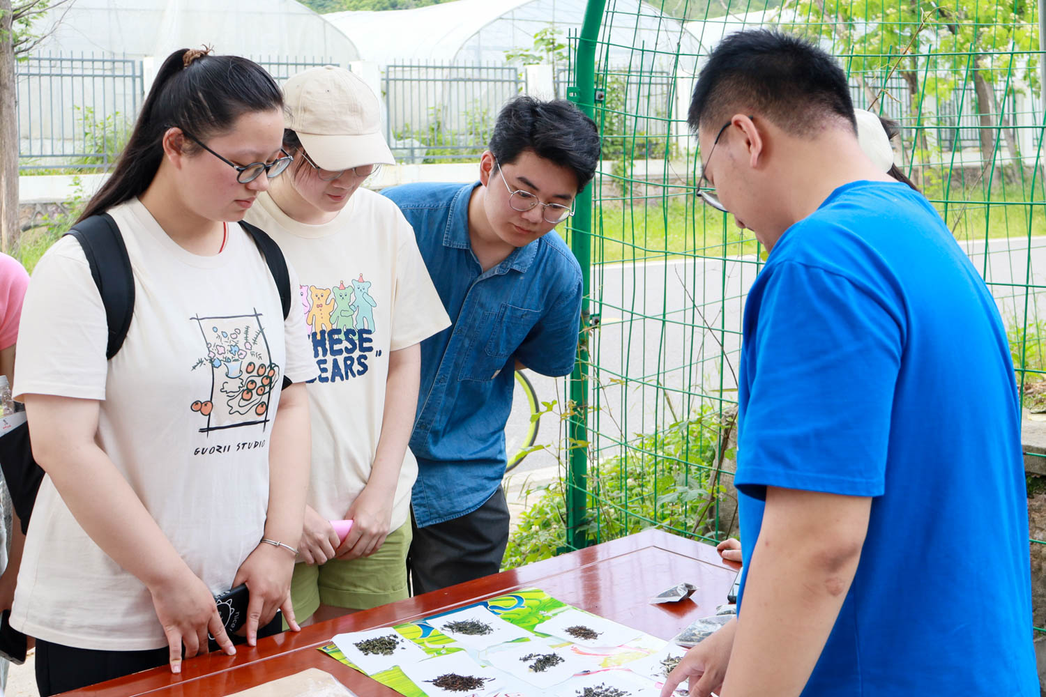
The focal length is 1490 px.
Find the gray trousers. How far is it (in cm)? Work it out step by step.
Pixel: (459, 546)
Endpoints: (410, 579), (508, 515)
Size in the image = √((508 - 410)² + (579 - 515)²) = 117 px
Real size ≈ 22.2 cm
Distance from the camera = focal length · real size / size in the image = 1490 · 22.2 / 117 = 282.7 cm
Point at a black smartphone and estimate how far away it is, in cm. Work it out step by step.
Pixel: (238, 617)
Endpoints: (217, 610), (282, 628)
Size in the image = √((282 - 217)² + (628 - 610)²) = 67 px
Real size ≈ 9.9 cm
Distance from the camera = focal length · real size / size in the image = 1490 · 9.9 / 67 = 220.2 cm
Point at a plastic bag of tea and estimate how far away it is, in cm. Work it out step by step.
Pixel: (701, 629)
Endpoints: (673, 642), (736, 615)
Size in the image = √((736 - 673)² + (642 - 615)²) = 69 px
Real size ≈ 9.9 cm
Distance from the camera = focal length · real size / size in the image = 1490 · 9.9 / 69 = 213.8 cm
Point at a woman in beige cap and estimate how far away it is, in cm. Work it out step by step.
Pixel: (353, 342)
Endpoints: (332, 66), (365, 605)
Size in the image = √((365 - 332)² + (605 - 66)²) = 540 px
Real size ≈ 90.2 cm
Distance from the camera = focal length · real size / size in the image = 1490 · 90.2 / 540 = 248.9 cm
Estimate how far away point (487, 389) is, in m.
2.824
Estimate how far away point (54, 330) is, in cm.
202.6
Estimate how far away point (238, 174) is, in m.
2.159
